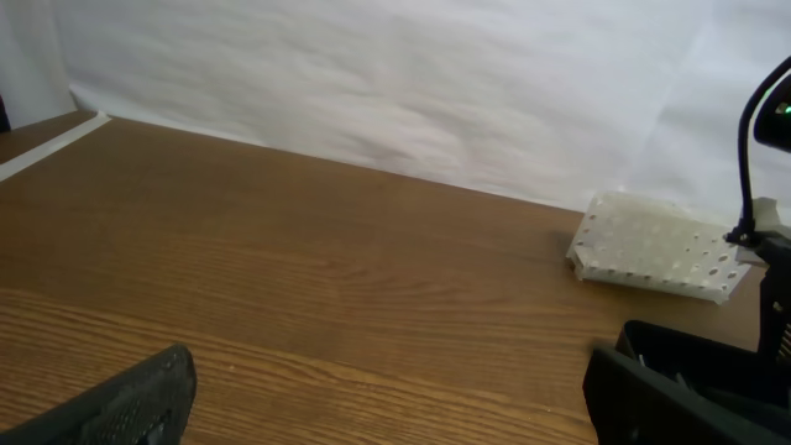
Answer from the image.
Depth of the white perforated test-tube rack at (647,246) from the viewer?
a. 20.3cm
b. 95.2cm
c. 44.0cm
c.
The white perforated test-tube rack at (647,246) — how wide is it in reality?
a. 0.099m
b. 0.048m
a.
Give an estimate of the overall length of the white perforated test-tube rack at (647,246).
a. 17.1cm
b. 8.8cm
a.
